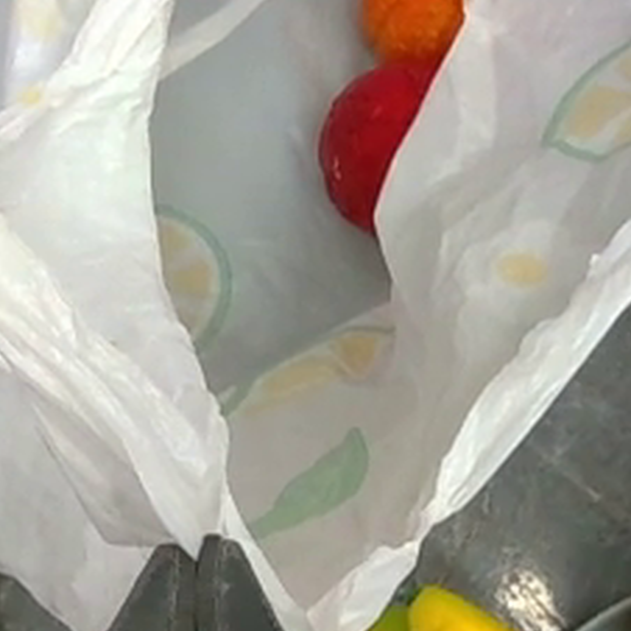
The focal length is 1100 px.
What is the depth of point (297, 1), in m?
0.441
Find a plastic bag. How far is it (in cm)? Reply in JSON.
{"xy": [272, 383], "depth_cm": 40.4}
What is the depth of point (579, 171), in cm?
26.9
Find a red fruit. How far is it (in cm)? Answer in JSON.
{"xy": [367, 127], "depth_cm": 37.3}
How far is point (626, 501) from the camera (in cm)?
39.4
